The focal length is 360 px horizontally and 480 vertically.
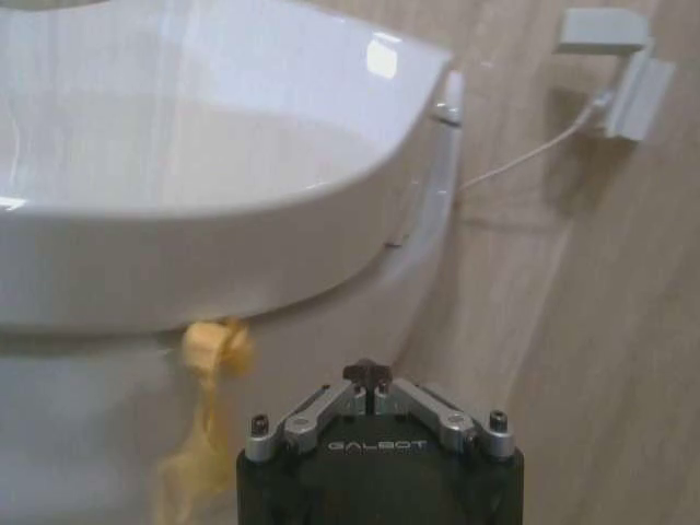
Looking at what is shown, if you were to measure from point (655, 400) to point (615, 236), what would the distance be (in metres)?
0.23

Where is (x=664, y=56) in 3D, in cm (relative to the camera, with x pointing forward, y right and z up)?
(53.2, 46.8, 23.9)

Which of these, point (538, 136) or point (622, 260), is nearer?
point (622, 260)

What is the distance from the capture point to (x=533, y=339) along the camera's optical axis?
65.0 centimetres

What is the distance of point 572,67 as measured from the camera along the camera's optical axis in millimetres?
633

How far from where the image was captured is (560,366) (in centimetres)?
58.9

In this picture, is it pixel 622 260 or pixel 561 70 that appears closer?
pixel 622 260

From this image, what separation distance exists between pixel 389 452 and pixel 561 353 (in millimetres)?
583

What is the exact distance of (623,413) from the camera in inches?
15.75

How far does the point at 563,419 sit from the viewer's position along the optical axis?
0.53 meters

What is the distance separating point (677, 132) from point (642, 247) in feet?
0.38

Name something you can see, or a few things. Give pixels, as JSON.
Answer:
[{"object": "lid", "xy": [209, 143]}, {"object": "yellow strap", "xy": [216, 350]}]

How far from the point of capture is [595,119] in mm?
587

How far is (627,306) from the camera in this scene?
17.65 inches

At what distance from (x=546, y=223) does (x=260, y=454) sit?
639 mm

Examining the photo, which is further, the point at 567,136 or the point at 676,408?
the point at 567,136

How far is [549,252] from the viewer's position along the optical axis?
63.1 centimetres

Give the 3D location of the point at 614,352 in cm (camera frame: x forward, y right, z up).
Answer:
(45.1, 33.4, -8.1)
